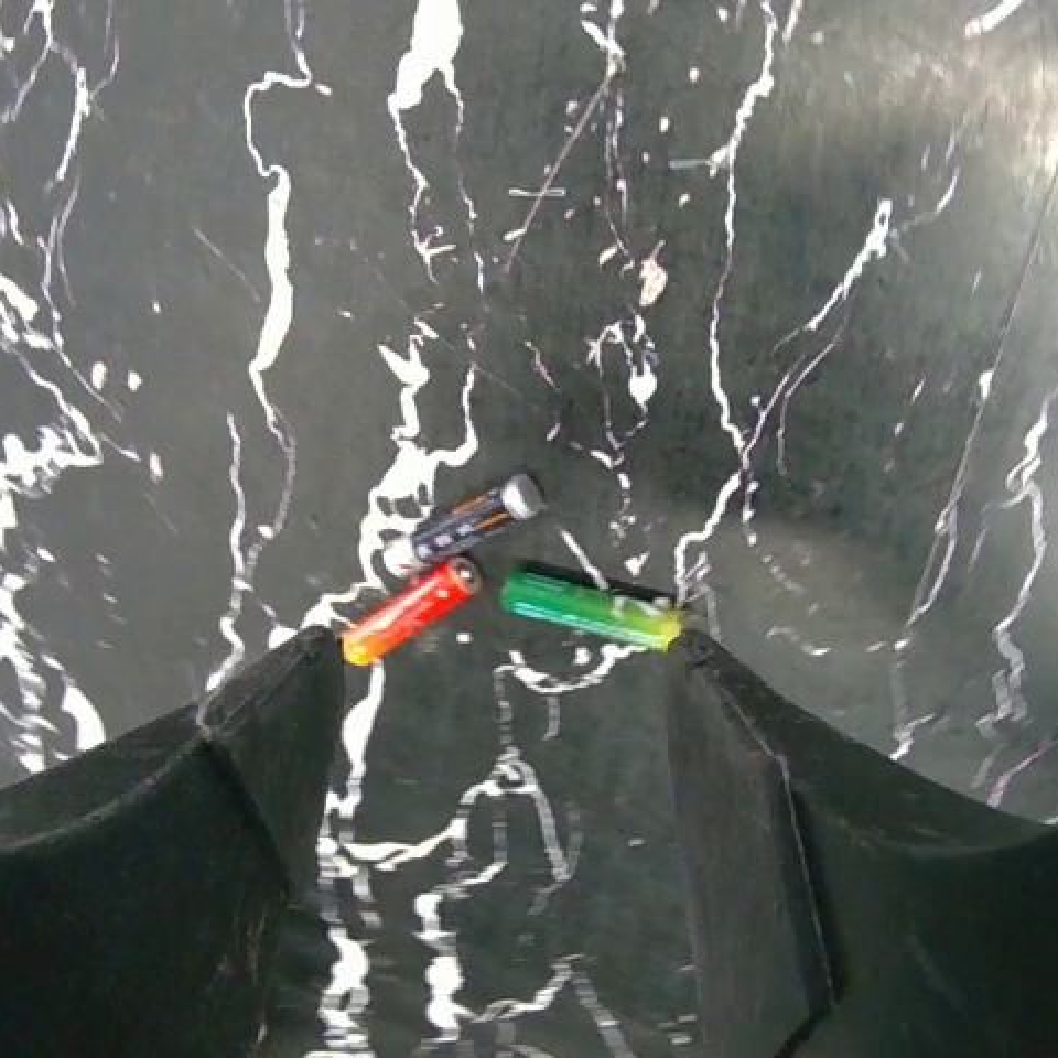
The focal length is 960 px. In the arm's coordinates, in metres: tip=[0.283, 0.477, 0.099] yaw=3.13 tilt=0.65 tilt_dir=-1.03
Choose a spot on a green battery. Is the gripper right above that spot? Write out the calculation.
Green battery: at (541, 596)
Spot straight below the gripper: (637, 510)
Gap right in the image ≈ -0.021 m
Gap up in the image ≈ -0.021 m
Image right, in the arm's axes = (cos(yaw), sin(yaw)) = (cos(3.13), sin(3.13)) = (-1.000, 0.012)
Image up, in the arm's axes = (-sin(yaw), cos(yaw)) = (-0.012, -1.000)
Move = gap right × image right + gap up × image up = -0.021 × (-1.000, 0.012) + (-0.021) × (-0.012, -1.000) = (0.021, 0.021) m
Goal = tip + move = (0.283, 0.477) + (0.021, 0.021) = (0.304, 0.498) m
Length of the move = √(0.021² + 0.021²) = 0.030 m
Lined up (within 0.02 m)? 0.030 ≥ 0.02, so no
